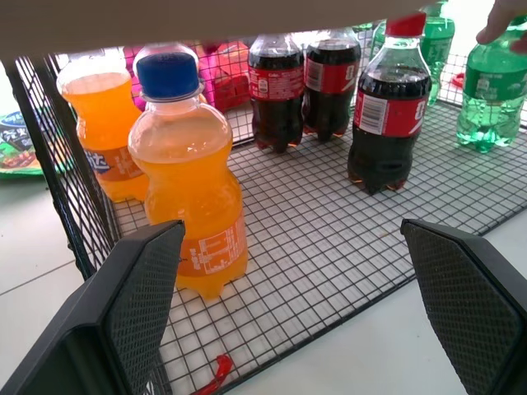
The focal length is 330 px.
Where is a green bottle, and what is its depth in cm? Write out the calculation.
Position in the image: (495, 90)
Opposite edges: (485, 152), (504, 33)
Apparent span = √((504 − 485)² + (152 − 33)²) = 121 px
Real span ≈ 12.6 cm
Distance from the camera = focal length × real span ÷ apparent span = 330 × 12.6 ÷ 121 = 34.4 cm
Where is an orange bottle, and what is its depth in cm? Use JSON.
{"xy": [95, 85], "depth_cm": 26.4}
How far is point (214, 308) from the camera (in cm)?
23.6
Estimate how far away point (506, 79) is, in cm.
32.3
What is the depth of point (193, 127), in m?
0.172
